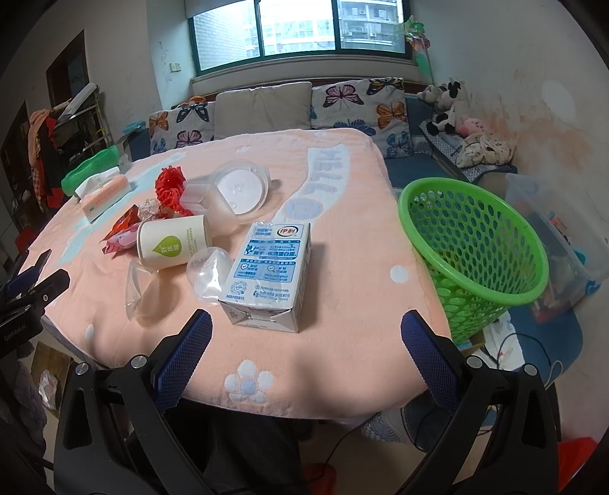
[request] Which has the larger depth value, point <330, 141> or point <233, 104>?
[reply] point <233, 104>
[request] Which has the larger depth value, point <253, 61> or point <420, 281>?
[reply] point <253, 61>
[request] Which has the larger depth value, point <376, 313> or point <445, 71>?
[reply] point <445, 71>
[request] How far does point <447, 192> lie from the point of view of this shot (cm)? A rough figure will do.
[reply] 37 centimetres
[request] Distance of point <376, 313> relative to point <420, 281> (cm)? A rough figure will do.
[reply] 6 centimetres
